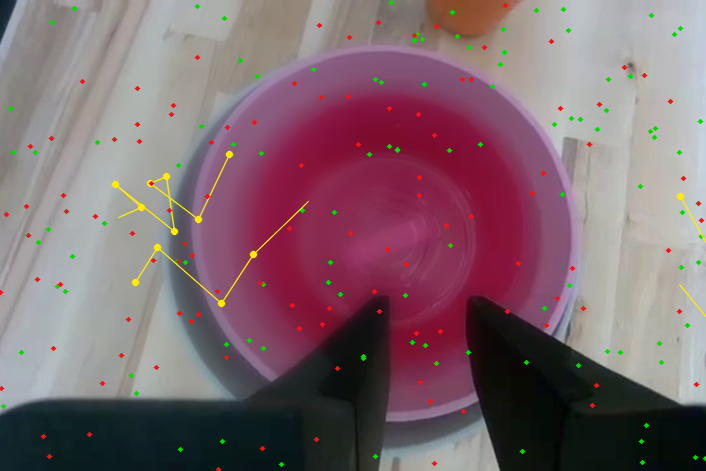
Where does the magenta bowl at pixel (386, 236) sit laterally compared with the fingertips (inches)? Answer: Left: 0.5 inches.
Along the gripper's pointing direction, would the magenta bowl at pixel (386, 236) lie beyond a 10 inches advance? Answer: Nope.
